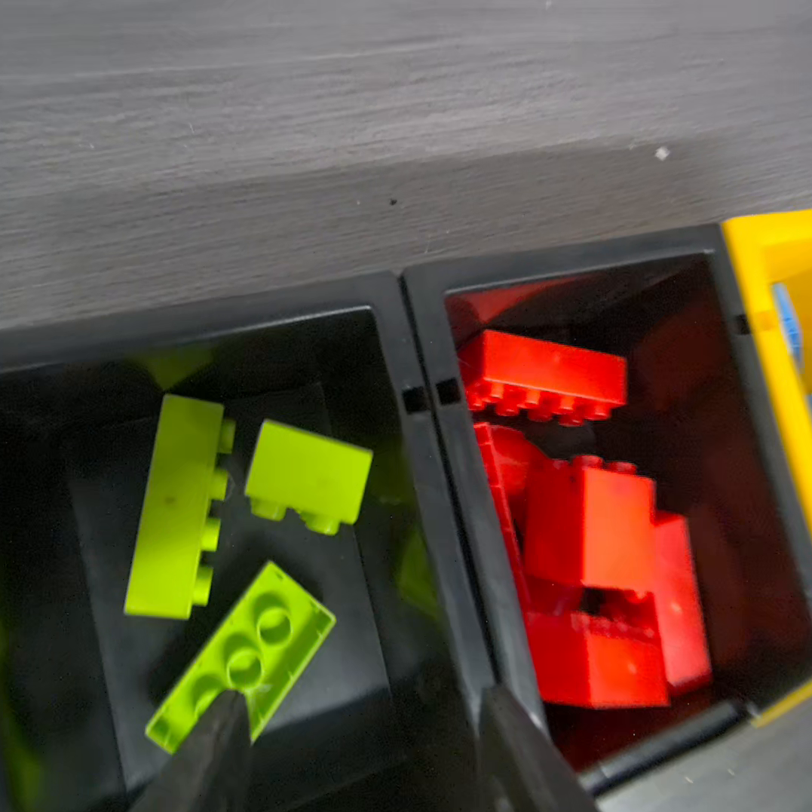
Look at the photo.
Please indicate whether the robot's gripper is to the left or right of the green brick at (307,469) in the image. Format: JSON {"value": "right"}
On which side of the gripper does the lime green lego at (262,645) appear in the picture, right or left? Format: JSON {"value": "left"}
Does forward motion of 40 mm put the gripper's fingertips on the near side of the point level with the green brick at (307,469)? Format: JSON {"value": true}
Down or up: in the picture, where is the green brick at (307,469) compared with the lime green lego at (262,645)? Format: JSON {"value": "up"}
